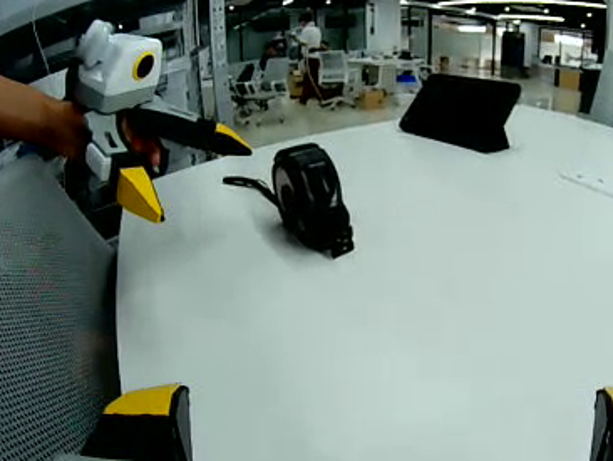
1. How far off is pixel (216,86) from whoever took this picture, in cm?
roughly 97.1 centimeters
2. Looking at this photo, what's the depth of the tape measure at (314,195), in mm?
roughly 309 millimeters
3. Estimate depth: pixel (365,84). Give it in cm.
roughly 400.2 centimeters
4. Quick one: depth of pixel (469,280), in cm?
roughly 25.6 centimeters
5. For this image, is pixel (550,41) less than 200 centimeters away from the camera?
nope
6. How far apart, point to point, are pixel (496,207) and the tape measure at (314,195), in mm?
roughly 210 millimeters
